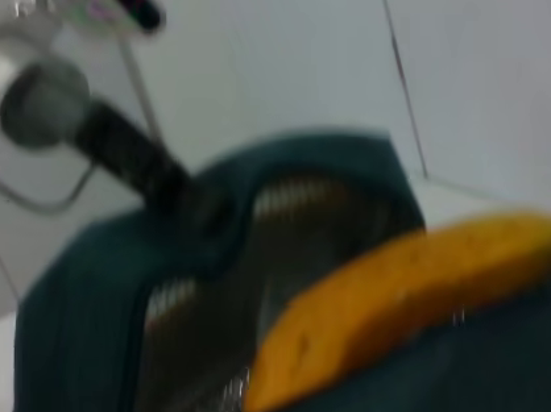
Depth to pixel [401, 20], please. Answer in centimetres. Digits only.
69.8

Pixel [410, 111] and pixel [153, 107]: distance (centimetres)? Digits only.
76.8

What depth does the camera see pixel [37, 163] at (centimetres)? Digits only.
144.0

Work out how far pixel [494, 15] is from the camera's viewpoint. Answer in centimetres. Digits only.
60.4

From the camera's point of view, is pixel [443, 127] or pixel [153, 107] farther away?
pixel [153, 107]

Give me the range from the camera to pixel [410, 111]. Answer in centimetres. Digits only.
75.3

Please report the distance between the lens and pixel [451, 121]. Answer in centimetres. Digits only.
71.0

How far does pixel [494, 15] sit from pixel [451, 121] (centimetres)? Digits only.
12.5

